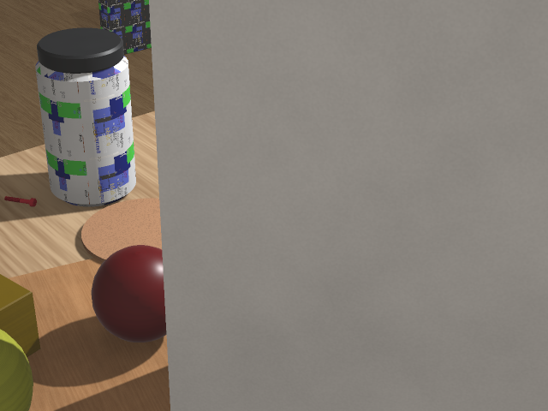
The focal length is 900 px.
So how far is the jar at (86, 116) from the ball at (131, 294)?
1: 11 cm
2: 21 cm
3: 6 cm
-> 2: 21 cm
So how far is the spot at (473, 54) from the spot at (215, 356)?
1: 11 cm
2: 6 cm
3: 22 cm
-> 1: 11 cm
So how far is the spot at (15, 330) from the spot at (132, 341)?
1: 8 cm
2: 1 cm
3: 2 cm
4: 4 cm
-> 1: 8 cm
So how far is the spot at (102, 202) from the spot at (489, 201)?
1: 27 cm
2: 288 cm
3: 60 cm
4: 131 cm
-> 3: 60 cm
